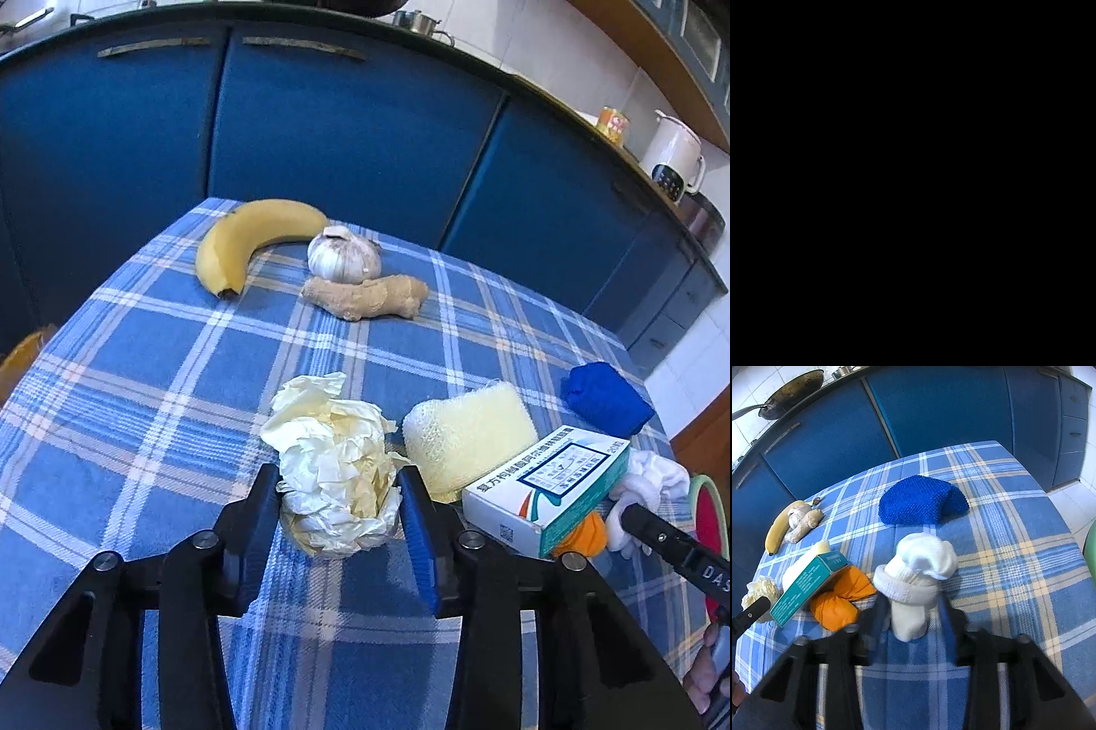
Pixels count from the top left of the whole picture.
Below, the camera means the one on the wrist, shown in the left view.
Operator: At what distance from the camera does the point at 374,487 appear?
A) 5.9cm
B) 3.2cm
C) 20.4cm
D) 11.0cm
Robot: D
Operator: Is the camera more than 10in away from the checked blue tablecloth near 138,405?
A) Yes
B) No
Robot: B
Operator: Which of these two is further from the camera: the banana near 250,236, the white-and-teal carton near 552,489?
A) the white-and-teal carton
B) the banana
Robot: B
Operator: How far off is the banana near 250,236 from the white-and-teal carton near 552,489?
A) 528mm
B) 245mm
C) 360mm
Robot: B
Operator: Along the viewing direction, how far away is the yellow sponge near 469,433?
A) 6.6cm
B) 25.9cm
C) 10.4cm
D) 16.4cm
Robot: D
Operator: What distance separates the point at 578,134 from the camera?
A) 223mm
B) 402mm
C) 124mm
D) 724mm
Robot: B
